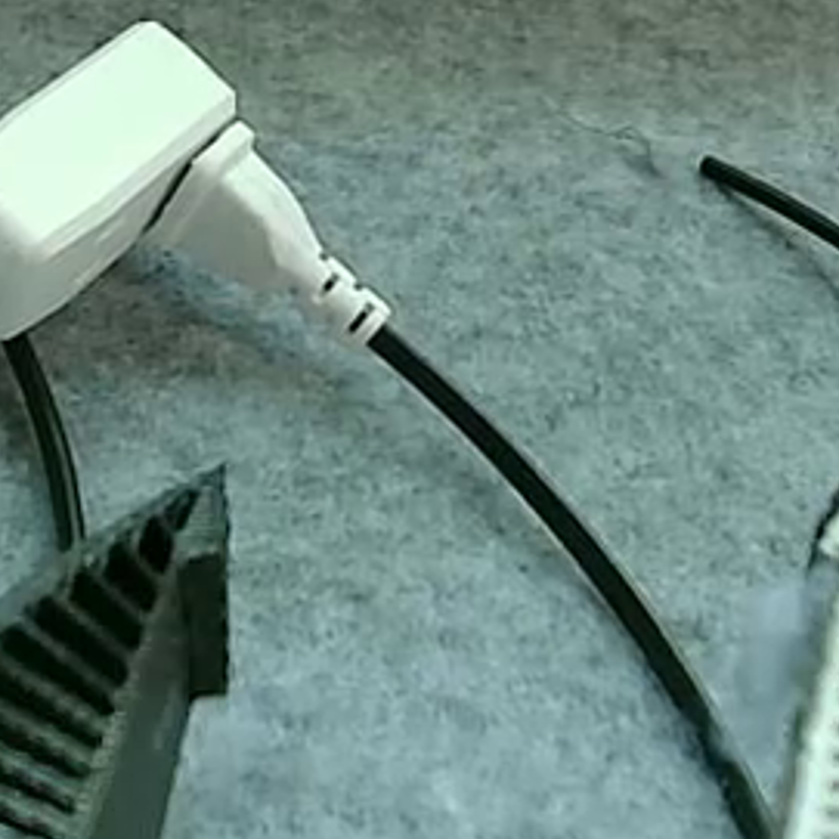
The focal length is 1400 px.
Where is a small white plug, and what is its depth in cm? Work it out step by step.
Location: (54, 193)
Edges: (6, 118), (125, 249)
Apparent size = √((125 − 6)² + (249 − 118)²) = 177 px
Actual size ≈ 2.6 cm
Depth = focal length × actual size / apparent size = 1400 × 2.6 / 177 = 20.6 cm
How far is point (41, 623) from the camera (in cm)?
10.9
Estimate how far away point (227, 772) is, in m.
0.179
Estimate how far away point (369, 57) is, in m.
0.296
